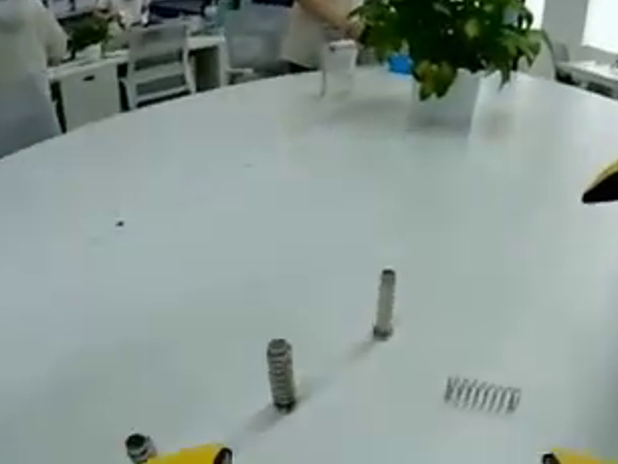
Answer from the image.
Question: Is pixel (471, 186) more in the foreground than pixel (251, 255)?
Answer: No.

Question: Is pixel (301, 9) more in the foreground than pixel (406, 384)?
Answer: No.

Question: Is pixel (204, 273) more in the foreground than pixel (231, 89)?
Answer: Yes.

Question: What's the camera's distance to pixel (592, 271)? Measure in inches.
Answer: 15.2

